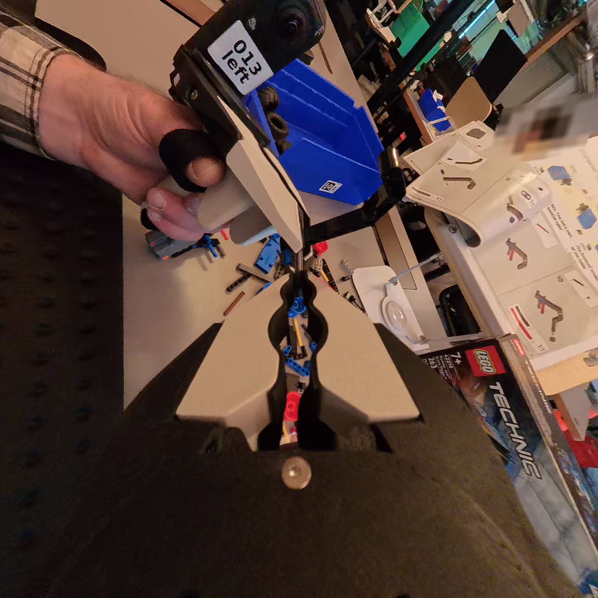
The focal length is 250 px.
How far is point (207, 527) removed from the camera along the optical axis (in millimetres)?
42

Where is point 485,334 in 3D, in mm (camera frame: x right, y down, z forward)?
(273, 53, 368)

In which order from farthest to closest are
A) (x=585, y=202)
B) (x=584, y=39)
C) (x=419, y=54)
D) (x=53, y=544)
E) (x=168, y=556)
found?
1. (x=584, y=39)
2. (x=419, y=54)
3. (x=585, y=202)
4. (x=53, y=544)
5. (x=168, y=556)

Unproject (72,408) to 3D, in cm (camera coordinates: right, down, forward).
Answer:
(-16.2, 7.8, 18.0)

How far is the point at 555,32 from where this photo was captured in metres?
4.18

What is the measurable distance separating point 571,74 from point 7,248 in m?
7.61

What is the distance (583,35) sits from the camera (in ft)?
13.65

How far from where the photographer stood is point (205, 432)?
6.0cm

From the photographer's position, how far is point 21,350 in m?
0.17

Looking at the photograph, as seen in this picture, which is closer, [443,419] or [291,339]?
[443,419]

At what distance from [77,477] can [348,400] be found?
0.698 feet

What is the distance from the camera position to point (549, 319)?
34.4 cm

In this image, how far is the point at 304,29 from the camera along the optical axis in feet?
0.55

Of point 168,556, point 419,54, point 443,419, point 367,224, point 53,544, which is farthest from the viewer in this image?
point 419,54

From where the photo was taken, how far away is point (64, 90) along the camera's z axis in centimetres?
16.7

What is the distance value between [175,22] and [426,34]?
800mm

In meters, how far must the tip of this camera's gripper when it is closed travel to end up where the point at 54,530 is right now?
0.22

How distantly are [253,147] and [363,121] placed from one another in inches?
22.68

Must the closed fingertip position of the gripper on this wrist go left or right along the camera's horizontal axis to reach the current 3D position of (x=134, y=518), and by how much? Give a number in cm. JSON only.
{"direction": "left", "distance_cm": 2.9}

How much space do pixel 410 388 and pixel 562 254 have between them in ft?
1.50

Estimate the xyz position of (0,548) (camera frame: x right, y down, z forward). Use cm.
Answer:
(-16.9, 14.1, 14.2)

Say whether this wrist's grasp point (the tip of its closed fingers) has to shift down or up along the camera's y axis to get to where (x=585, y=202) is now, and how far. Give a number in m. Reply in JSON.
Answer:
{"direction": "up", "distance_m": 0.127}

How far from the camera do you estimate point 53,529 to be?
0.509ft

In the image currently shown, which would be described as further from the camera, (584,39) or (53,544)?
(584,39)

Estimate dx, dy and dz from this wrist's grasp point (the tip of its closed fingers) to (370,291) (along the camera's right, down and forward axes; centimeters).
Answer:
(14.0, 0.1, 34.2)

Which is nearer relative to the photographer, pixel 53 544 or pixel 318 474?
pixel 318 474

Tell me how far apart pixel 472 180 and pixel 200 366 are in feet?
1.44
